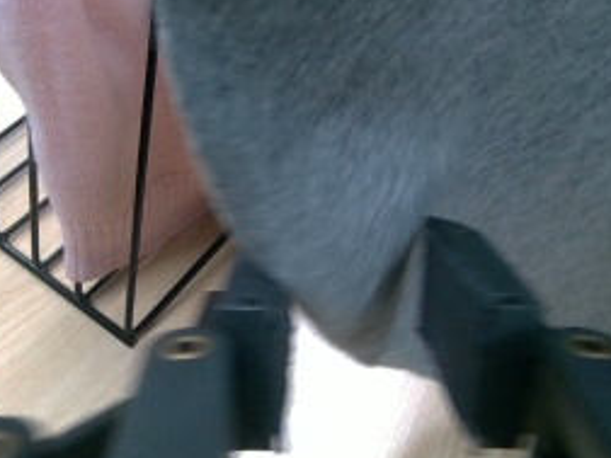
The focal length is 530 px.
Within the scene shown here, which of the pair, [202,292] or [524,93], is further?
[202,292]

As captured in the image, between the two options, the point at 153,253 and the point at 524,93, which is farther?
the point at 153,253

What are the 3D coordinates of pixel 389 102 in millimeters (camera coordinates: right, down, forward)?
(14, -21, 88)

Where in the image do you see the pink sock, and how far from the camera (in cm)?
(78, 98), 16.0 cm

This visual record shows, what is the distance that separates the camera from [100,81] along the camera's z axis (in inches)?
6.35

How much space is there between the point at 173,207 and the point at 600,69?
0.184m

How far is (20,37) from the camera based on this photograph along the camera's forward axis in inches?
5.48

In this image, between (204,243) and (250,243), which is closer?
(250,243)

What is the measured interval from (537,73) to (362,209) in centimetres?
5.0

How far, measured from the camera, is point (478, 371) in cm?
7.7

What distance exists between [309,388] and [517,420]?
153mm

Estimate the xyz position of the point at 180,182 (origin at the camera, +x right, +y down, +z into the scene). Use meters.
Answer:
(-0.056, -0.021, 0.234)

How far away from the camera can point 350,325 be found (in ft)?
0.356

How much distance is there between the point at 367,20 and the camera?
0.079m

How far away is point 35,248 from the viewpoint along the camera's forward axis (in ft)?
0.834

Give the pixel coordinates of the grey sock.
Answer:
(515, 98)

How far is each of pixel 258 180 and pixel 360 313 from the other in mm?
38

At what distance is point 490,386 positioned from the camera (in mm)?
77

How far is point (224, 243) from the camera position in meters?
0.266
